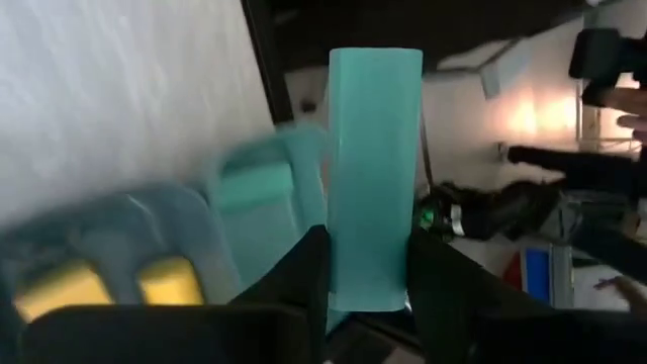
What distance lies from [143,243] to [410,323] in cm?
20.0

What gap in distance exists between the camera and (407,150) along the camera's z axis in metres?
0.090

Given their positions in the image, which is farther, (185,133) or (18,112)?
(185,133)

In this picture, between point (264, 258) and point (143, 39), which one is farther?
point (264, 258)

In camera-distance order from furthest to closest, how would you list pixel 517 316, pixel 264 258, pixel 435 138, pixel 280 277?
pixel 435 138 → pixel 264 258 → pixel 280 277 → pixel 517 316

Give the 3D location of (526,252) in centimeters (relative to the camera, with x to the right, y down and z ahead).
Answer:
(128.3, 42.7, 208.7)

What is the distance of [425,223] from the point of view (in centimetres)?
44.9

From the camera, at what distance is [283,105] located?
0.279m

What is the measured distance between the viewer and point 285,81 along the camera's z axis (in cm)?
27.9

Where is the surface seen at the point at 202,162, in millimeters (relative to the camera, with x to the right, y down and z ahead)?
(-89, -17, 235)

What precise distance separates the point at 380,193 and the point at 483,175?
256.3cm

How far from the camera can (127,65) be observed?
198 millimetres

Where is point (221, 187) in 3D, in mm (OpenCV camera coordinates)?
(-74, 1, 232)

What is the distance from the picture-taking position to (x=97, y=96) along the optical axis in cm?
18.9

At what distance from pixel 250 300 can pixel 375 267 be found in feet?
0.147

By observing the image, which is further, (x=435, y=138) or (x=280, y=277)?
(x=435, y=138)

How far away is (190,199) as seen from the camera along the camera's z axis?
178 millimetres

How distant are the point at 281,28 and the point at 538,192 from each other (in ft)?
1.100

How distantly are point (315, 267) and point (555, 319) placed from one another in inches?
1.85

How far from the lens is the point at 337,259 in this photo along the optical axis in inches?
3.74

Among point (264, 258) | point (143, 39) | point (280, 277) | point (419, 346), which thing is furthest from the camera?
point (264, 258)

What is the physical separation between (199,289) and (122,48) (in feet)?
0.513

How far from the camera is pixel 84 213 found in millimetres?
187
